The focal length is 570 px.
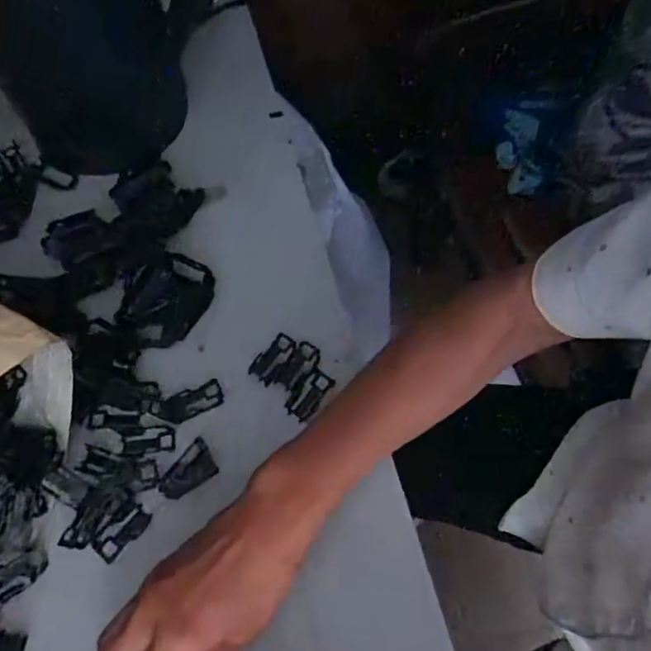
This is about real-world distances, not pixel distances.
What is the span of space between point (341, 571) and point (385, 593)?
30mm

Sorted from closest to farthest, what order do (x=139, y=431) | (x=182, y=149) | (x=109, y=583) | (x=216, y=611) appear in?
(x=216, y=611), (x=109, y=583), (x=139, y=431), (x=182, y=149)

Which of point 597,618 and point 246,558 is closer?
point 246,558

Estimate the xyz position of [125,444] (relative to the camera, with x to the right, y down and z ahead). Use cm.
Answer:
(-14.5, 8.6, 41.0)

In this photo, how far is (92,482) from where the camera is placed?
394 millimetres

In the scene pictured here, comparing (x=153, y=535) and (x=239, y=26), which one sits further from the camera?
(x=239, y=26)

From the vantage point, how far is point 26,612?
36.1cm

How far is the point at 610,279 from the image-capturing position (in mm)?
304

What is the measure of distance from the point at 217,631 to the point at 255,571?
0.034 m

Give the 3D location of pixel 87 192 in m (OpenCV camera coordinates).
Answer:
(-0.214, -0.119, 0.511)

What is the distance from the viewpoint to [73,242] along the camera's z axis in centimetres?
48.0

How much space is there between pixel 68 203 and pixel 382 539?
1.273ft

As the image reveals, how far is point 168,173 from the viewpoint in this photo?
50.8cm

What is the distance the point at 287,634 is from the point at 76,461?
18.5 centimetres

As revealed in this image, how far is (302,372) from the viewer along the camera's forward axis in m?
0.421

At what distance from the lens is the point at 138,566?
1.253 feet

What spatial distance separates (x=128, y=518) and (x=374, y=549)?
0.169 m

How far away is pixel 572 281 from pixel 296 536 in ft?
0.694

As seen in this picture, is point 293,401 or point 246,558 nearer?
point 246,558

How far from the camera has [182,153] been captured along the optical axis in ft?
1.690

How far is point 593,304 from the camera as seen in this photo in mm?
316

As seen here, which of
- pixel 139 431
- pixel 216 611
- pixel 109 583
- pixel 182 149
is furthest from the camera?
pixel 182 149

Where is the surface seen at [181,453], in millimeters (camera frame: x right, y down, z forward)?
(-103, 92, 405)
